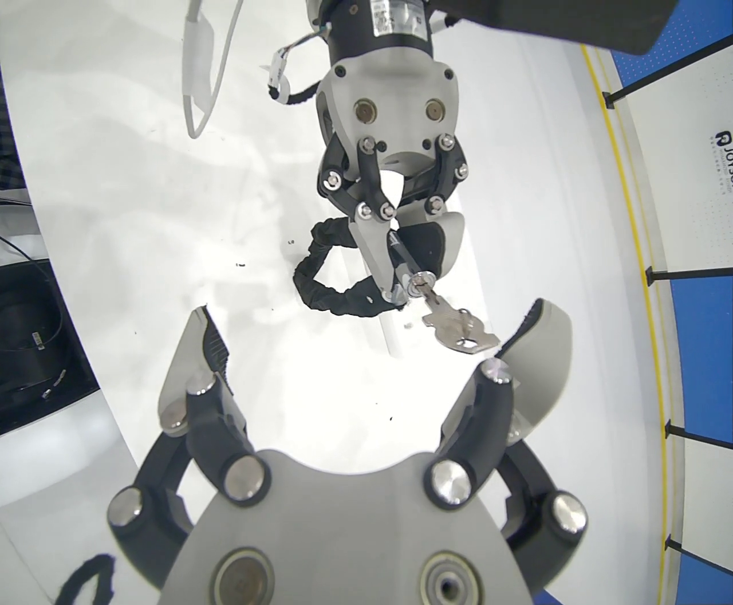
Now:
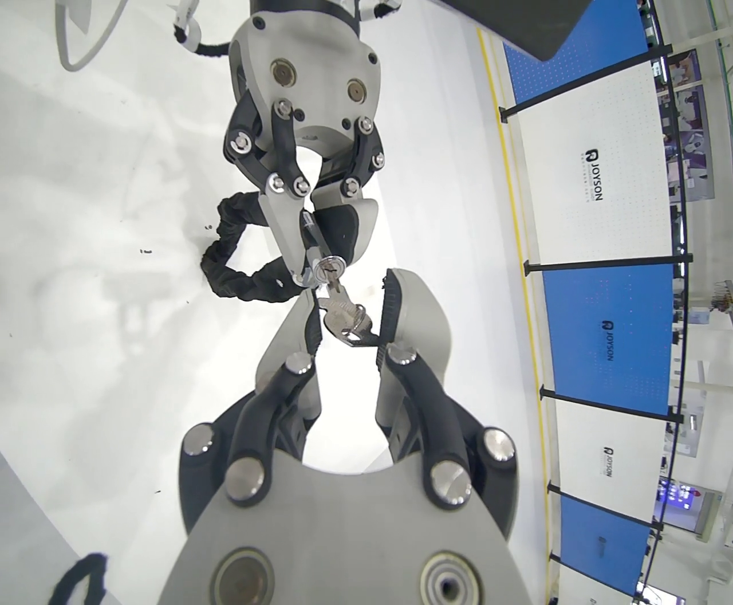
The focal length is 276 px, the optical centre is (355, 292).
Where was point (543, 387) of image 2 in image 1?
[669, 423]
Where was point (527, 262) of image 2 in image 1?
[649, 269]
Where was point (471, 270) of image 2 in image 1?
[574, 279]
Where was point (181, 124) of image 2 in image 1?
[277, 157]
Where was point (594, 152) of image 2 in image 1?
[726, 135]
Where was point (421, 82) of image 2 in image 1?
[506, 79]
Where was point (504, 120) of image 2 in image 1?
[610, 106]
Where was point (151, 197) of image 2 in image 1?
[253, 222]
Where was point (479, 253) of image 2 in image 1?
[584, 260]
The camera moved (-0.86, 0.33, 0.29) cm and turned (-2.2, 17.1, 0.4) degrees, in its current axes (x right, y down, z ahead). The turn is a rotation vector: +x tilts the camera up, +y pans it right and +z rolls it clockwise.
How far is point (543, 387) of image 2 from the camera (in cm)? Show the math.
Match in image 1: (669, 423)
Lens distortion: too large to triangulate
Depth by eye: about 302.7 cm
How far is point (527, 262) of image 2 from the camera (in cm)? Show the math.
Match in image 1: (649, 269)
Lens distortion: too large to triangulate
Depth by eye: about 269.9 cm
